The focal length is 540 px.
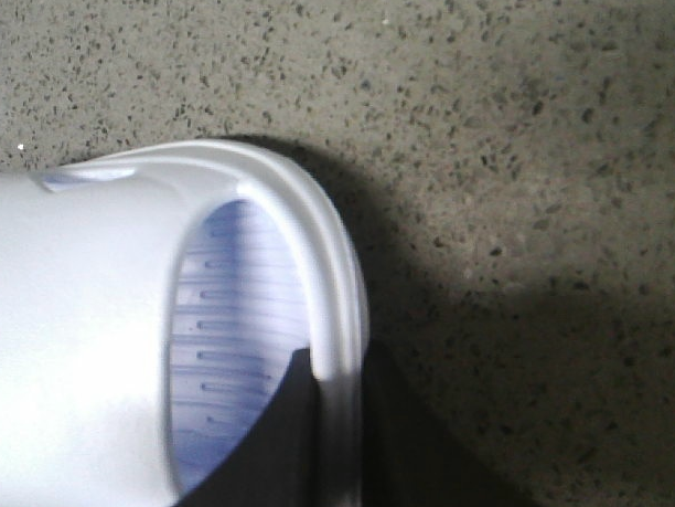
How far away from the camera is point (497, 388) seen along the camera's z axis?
0.128m

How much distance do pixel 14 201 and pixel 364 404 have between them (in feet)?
0.382

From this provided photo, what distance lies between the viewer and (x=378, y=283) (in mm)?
141

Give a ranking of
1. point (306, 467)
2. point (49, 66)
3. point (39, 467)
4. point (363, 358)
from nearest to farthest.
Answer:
1. point (306, 467)
2. point (363, 358)
3. point (39, 467)
4. point (49, 66)

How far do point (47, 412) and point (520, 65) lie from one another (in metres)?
0.139

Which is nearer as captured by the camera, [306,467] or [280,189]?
[306,467]

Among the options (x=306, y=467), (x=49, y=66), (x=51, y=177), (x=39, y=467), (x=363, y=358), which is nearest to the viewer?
(x=306, y=467)

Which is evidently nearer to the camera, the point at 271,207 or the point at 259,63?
the point at 271,207

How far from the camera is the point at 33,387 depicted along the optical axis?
0.133 m

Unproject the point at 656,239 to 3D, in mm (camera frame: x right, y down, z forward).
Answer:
(67, -3, 113)

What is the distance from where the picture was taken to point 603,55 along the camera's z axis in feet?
0.387

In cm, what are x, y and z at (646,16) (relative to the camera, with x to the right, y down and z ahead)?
(6.6, -5.1, 11.4)

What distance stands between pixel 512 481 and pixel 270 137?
0.358 ft

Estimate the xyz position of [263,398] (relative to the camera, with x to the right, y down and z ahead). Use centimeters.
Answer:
(-1.9, 3.6, 13.7)

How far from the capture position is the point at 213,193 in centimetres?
13.0

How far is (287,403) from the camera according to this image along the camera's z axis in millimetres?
90

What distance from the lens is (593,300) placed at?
0.390 ft

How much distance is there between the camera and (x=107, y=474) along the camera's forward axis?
0.421 feet

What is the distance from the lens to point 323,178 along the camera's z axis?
0.488 feet

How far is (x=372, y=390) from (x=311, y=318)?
21 millimetres

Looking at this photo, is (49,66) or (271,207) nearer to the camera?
(271,207)

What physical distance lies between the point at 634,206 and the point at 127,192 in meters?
0.120

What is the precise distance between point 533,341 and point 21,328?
0.407 ft
